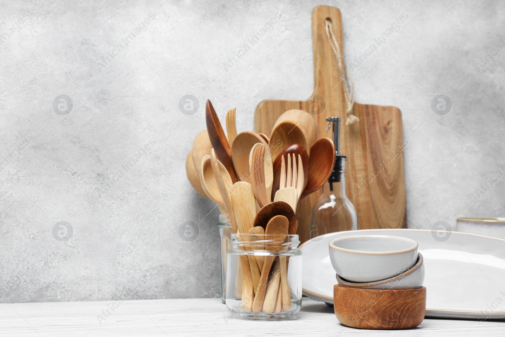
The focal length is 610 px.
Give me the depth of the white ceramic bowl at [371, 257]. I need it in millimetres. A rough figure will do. 711 mm
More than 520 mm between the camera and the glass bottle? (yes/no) Yes
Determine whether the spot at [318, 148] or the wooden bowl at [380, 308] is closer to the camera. The wooden bowl at [380, 308]
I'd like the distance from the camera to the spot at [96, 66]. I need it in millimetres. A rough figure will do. 997 mm
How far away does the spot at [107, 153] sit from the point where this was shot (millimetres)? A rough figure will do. 980 mm
